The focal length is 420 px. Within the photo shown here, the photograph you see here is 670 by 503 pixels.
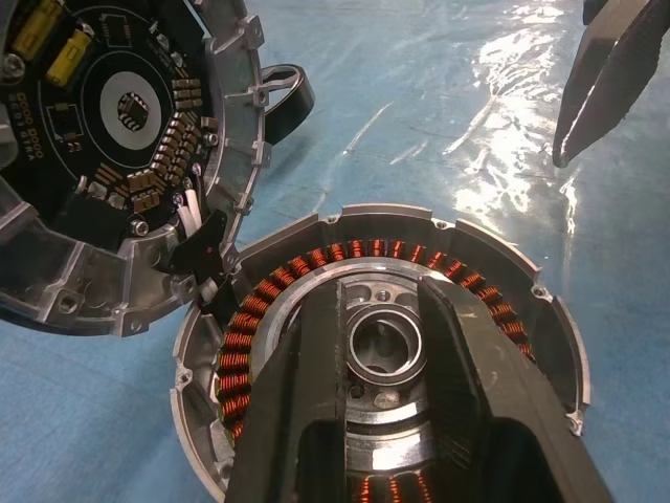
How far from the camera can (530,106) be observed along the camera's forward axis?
248mm

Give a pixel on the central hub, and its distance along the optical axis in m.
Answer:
(387,347), 0.103 m

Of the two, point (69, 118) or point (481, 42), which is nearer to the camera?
point (69, 118)

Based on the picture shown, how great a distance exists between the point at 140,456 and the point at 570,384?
11.1cm

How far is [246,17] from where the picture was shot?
107 mm

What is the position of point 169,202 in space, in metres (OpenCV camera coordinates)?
(-0.041, -0.013, 0.101)

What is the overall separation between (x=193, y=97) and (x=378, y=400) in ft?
0.280

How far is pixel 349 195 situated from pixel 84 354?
0.408ft

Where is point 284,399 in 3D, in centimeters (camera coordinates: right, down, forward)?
(-0.8, 2.2, 6.4)

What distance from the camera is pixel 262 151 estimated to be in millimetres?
122

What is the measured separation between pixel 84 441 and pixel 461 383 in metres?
0.110

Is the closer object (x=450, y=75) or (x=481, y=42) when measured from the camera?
(x=450, y=75)

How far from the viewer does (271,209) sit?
0.191 m

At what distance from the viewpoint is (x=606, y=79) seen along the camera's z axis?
102 millimetres

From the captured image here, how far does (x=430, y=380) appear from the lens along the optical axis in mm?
88

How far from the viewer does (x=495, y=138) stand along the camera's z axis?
0.225 m

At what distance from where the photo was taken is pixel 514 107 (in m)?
0.249

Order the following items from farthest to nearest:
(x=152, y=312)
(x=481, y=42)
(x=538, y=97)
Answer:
(x=481, y=42) > (x=538, y=97) > (x=152, y=312)
